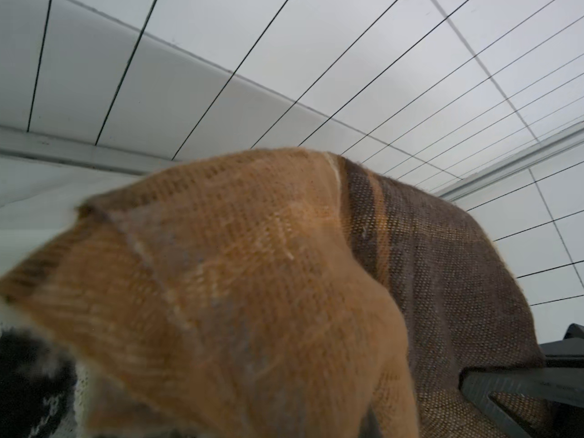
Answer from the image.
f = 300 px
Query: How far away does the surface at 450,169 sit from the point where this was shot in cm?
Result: 60.0
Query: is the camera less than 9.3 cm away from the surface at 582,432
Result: No
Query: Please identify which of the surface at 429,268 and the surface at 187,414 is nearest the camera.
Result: surface at 187,414
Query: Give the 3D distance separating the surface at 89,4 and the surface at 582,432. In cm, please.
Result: 33.7
